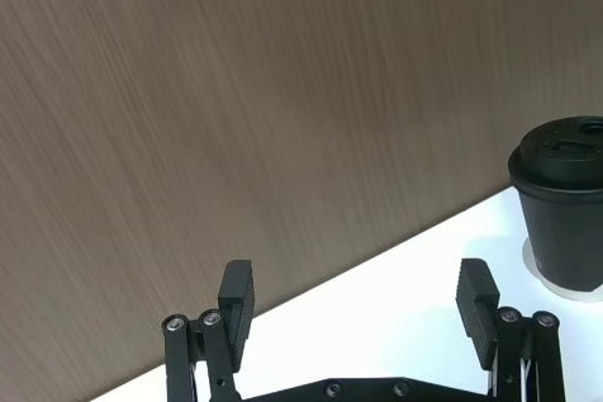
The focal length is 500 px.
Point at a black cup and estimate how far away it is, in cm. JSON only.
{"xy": [585, 171], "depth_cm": 29.1}
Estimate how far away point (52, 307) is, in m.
0.348
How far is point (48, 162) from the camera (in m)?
0.321
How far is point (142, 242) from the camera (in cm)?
36.2
